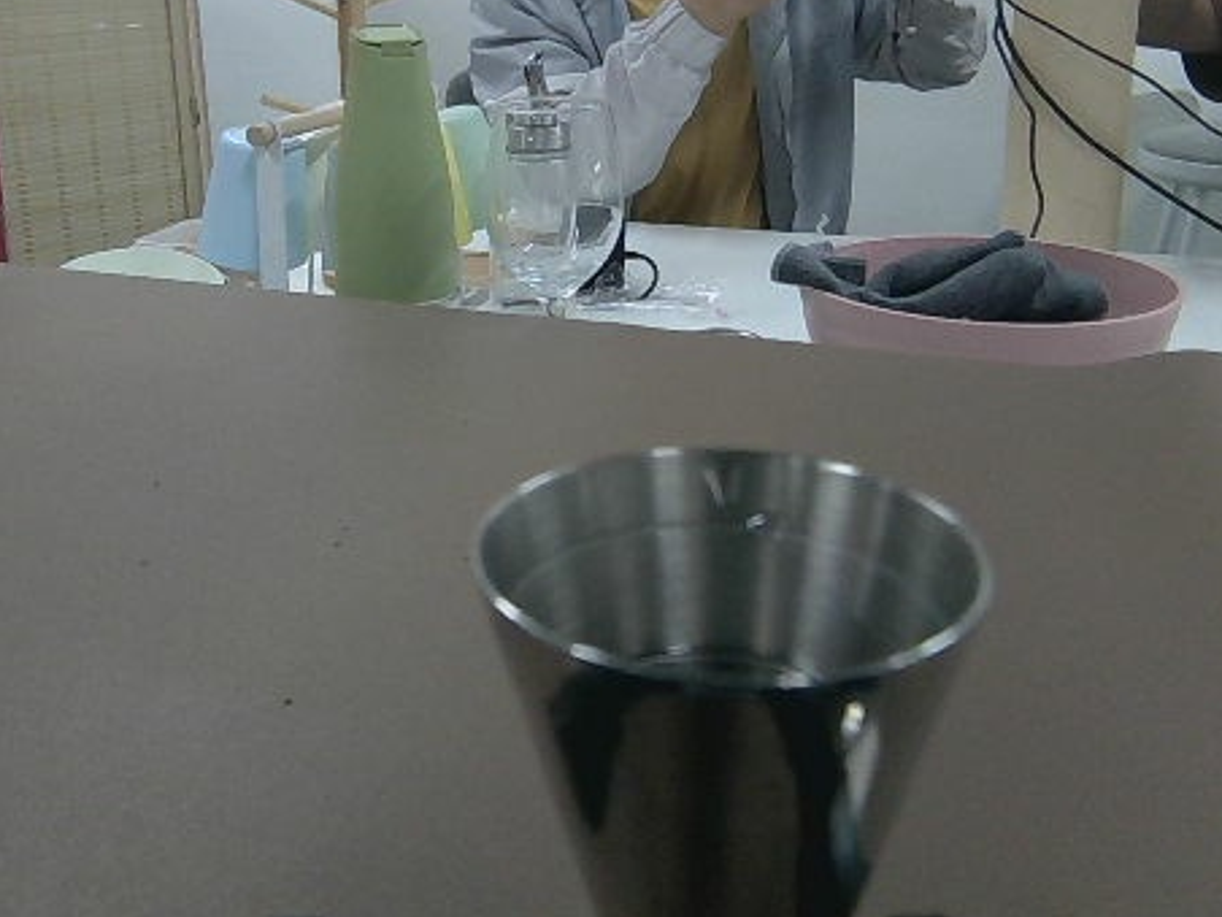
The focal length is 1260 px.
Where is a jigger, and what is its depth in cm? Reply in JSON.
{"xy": [731, 628], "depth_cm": 13.8}
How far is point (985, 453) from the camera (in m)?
0.43
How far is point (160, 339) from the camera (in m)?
0.58
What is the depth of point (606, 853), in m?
0.12
